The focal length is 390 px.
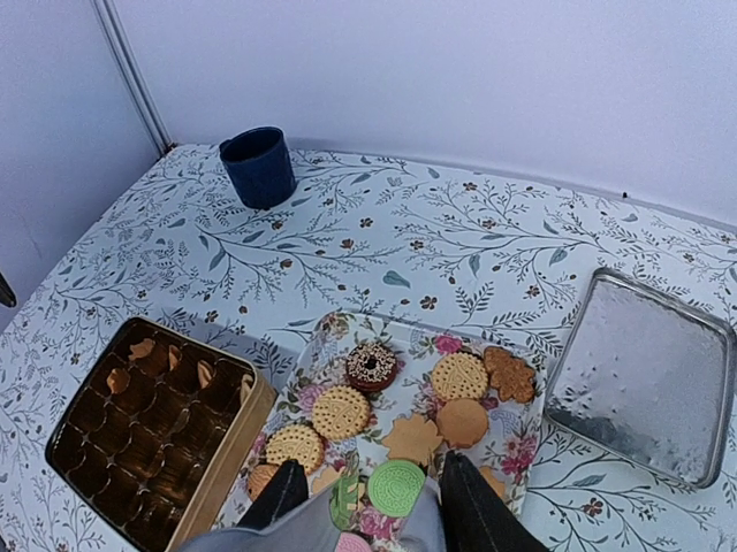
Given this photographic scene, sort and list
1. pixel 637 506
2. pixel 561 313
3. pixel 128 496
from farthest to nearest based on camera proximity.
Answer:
pixel 561 313 → pixel 128 496 → pixel 637 506

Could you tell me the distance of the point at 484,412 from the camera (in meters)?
0.282

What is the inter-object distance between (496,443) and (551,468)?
50 mm

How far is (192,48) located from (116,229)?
0.336 metres

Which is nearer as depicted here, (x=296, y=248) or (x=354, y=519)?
(x=354, y=519)

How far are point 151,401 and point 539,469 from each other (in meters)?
0.334

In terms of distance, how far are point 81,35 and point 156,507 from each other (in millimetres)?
780

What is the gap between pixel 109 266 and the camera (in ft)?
1.648

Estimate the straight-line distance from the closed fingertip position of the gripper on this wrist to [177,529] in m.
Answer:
0.220

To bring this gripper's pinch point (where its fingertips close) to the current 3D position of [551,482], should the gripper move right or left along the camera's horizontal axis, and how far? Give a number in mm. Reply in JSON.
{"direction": "right", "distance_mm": 139}

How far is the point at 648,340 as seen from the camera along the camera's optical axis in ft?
1.014

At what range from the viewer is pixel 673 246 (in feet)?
1.244

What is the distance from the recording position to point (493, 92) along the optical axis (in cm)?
44.7

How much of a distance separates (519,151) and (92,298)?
63.4 cm

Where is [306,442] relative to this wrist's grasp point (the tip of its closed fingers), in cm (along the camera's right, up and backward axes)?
(-5.1, -8.2, -19.8)

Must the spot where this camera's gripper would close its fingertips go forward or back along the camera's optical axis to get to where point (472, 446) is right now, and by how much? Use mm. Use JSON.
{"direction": "forward", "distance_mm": 186}

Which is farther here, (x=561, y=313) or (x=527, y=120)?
(x=527, y=120)

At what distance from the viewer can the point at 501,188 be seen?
1.591 feet

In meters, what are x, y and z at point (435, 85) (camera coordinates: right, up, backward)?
(0.087, 0.247, -0.471)

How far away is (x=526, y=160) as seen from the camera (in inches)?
19.64

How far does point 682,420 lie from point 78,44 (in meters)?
1.025

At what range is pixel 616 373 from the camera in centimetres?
29.7

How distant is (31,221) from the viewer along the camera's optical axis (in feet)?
1.714

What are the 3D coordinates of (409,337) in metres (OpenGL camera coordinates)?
(0.036, -0.058, -0.350)

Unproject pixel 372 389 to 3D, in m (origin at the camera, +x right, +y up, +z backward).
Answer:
(0.003, -0.097, -0.319)

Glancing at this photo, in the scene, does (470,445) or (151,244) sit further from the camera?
(151,244)

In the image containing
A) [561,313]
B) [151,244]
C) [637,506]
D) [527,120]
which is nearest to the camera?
[637,506]
